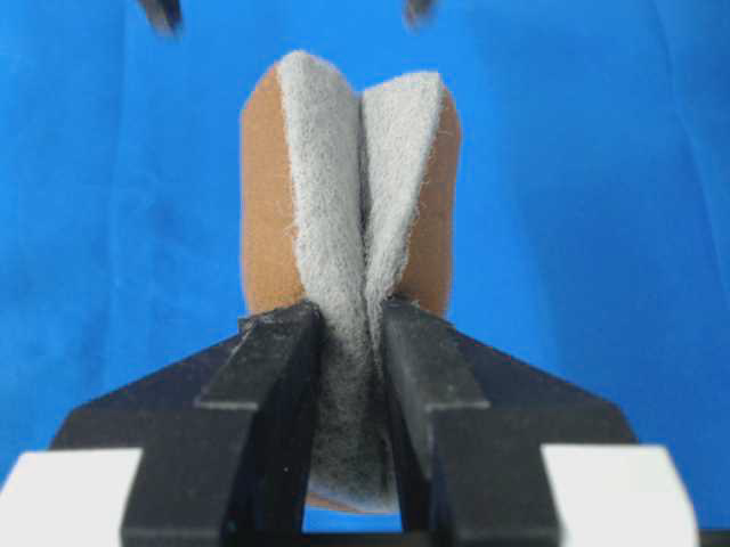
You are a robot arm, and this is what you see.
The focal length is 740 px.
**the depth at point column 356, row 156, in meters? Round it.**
0.17 m

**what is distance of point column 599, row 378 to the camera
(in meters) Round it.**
0.33 m

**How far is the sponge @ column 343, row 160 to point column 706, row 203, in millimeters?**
270 mm

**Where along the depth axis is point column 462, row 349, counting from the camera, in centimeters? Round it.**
11 cm

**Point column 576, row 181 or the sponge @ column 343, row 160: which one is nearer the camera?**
the sponge @ column 343, row 160

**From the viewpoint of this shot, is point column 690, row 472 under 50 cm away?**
yep

